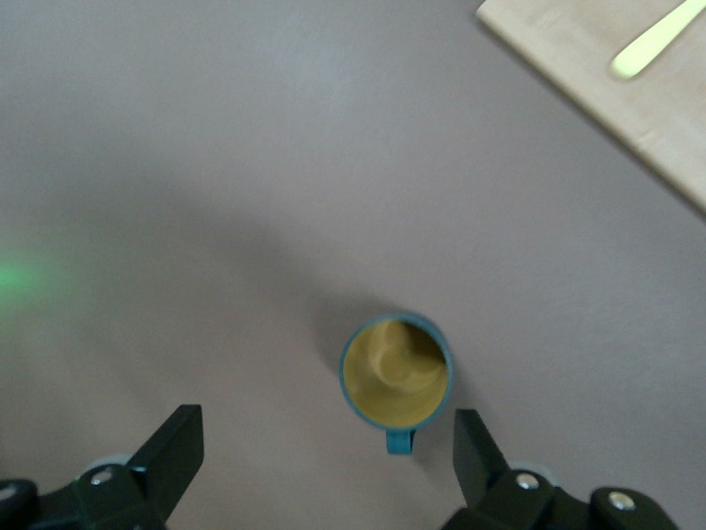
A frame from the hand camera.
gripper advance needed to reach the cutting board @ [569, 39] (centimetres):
22
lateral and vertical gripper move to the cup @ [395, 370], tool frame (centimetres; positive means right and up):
5, -5
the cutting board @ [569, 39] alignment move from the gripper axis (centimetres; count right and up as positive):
19, 24
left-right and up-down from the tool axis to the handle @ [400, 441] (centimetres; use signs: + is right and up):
4, -8
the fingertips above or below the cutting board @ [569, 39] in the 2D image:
below
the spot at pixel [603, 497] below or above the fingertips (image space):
below
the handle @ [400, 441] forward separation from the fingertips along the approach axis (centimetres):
14
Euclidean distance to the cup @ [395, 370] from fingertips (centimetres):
23
